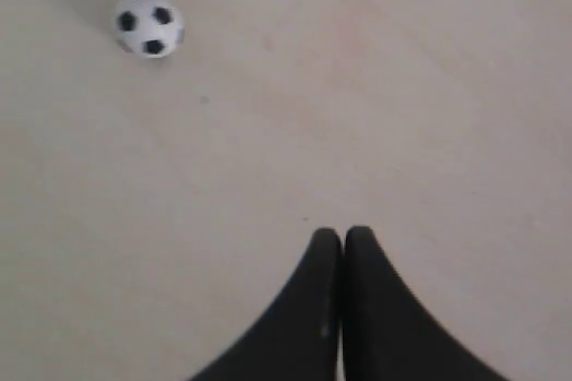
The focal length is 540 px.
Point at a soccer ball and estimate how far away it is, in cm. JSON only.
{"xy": [149, 24], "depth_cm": 28.0}
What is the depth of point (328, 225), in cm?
30.3
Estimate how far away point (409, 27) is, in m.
0.34
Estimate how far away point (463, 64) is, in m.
0.34
